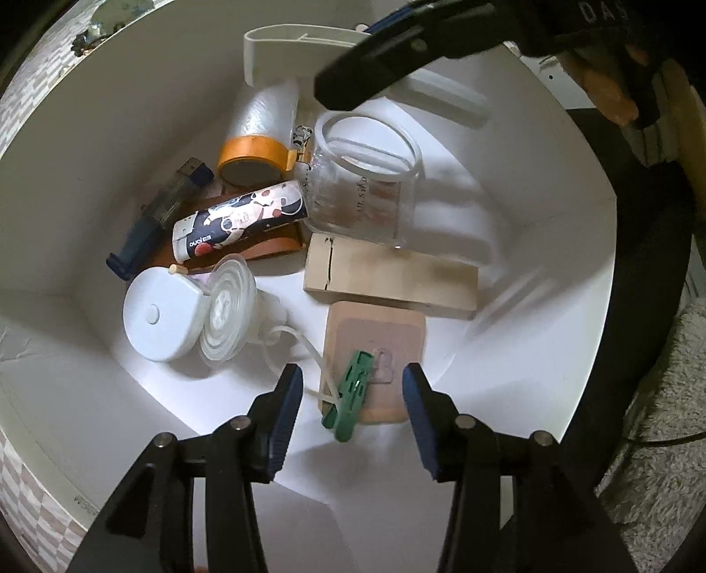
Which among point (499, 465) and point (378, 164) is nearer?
point (499, 465)

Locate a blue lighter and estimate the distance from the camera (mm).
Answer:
(159, 221), 124 mm

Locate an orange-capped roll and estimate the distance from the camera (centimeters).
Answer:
(260, 132), 12.3 centimeters

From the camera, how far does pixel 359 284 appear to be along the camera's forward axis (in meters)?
0.16

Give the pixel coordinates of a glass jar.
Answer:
(367, 176)

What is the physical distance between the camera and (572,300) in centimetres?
11.8

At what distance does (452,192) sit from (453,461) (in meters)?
0.20

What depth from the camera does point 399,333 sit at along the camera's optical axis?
16.9 centimetres

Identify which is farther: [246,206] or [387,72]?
[246,206]

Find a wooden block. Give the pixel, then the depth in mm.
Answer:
[388,282], 165 mm

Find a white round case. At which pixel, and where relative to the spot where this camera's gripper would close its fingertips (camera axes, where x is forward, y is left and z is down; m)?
[159,317], offset (-0.013, 0.101, -0.026)

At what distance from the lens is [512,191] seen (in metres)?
0.20

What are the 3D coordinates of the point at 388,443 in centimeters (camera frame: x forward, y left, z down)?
(17.6, -2.7, 10.2)

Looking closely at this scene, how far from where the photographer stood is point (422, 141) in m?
0.20

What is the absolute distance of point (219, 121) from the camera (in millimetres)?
151

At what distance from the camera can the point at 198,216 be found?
129mm

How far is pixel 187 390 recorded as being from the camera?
0.14 meters

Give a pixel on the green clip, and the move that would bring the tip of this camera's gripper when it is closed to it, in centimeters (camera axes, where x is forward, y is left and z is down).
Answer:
(350,397), offset (2.3, 0.0, 2.2)

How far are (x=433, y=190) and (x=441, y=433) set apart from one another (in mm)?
185

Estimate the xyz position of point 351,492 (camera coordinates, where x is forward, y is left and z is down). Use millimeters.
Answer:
(165, -1, 141)

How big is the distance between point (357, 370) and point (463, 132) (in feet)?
0.67

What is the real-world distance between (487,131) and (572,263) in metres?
0.12

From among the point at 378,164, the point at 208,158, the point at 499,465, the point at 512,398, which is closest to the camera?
the point at 499,465
